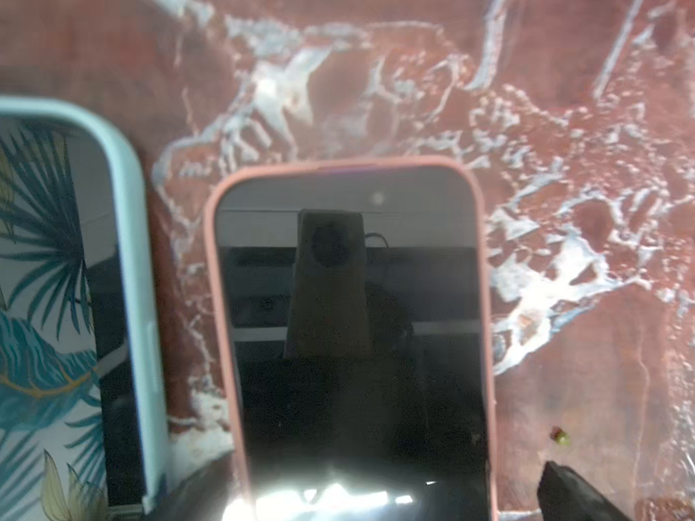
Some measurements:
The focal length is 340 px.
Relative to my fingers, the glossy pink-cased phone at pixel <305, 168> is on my left.
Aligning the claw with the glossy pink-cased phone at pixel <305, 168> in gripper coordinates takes 2 cm left and 7 cm up.
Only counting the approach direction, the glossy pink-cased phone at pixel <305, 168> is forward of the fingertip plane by 4 cm.
